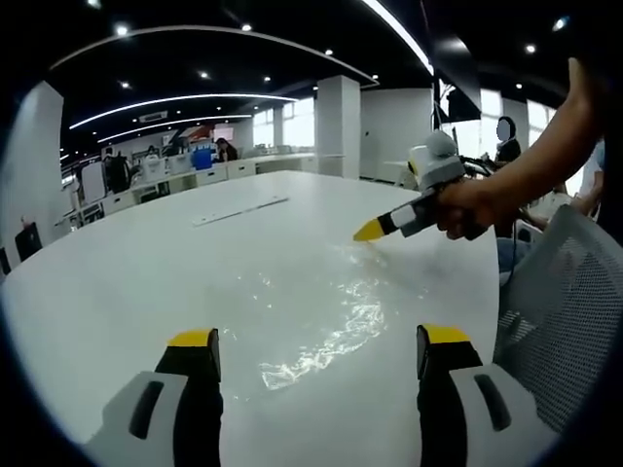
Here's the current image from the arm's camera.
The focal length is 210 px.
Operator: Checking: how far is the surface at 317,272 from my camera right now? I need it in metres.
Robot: 0.284 m.
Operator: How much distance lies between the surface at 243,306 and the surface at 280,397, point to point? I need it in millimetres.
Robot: 120 mm.
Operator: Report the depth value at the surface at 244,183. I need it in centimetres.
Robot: 93.3 cm.
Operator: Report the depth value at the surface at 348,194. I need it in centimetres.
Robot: 70.5 cm.
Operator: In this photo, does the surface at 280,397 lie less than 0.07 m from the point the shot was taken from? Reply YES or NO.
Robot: NO.
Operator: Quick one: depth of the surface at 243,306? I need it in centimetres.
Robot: 21.9 cm.
